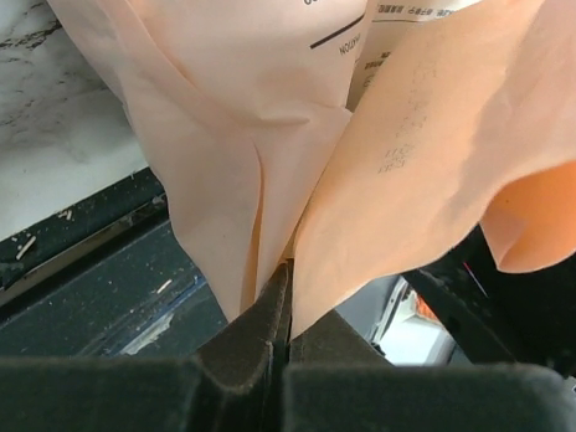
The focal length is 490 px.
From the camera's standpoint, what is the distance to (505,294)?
228 millimetres

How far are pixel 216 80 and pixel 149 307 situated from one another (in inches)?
6.61

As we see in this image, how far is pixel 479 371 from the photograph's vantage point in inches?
1.31

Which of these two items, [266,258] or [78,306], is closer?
[266,258]

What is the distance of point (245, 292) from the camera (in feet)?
0.512

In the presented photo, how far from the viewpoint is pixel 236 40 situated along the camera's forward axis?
139mm

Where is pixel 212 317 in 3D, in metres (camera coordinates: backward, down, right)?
(-0.338, 0.069, -0.051)

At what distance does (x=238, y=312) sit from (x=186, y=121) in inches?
2.48

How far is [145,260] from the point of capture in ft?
0.849

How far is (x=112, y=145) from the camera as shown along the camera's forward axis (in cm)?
20.6

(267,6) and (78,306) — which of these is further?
(78,306)

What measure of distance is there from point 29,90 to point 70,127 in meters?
0.022

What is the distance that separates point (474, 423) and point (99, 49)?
158mm

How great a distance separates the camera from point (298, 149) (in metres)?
0.145

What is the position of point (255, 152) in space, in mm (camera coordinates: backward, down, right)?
(-152, -20, -10)

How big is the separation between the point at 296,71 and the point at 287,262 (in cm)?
5.8

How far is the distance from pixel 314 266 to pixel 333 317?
0.095ft

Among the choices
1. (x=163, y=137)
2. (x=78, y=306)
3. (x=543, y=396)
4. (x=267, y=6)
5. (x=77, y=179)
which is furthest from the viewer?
(x=78, y=306)

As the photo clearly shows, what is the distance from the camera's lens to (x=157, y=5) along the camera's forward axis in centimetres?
13.9

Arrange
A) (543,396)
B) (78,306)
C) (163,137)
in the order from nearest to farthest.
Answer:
(543,396)
(163,137)
(78,306)

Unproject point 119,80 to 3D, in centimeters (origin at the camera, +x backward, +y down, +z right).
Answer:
(-15.7, -4.3, -5.3)

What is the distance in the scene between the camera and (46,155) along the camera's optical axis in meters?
0.181

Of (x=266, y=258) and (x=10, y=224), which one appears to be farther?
(x=10, y=224)
